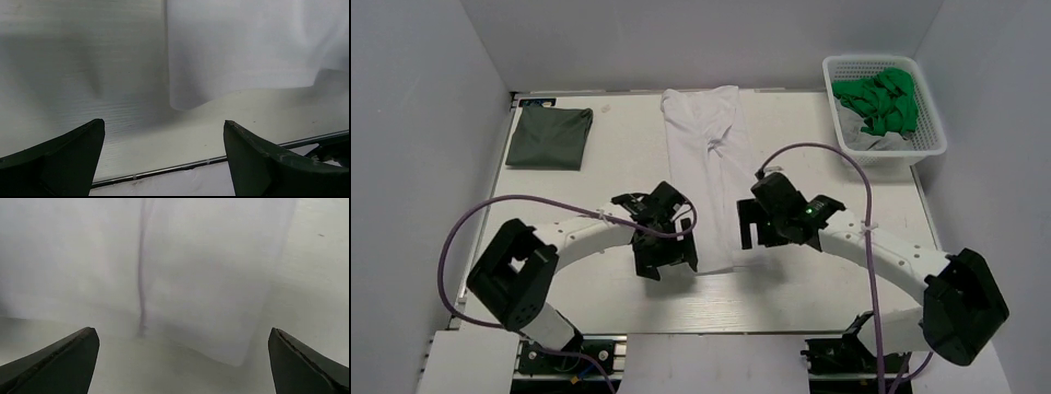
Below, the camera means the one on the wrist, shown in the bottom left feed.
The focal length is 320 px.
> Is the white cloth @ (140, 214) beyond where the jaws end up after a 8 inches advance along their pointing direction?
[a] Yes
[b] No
b
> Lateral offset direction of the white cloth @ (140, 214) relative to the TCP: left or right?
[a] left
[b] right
a
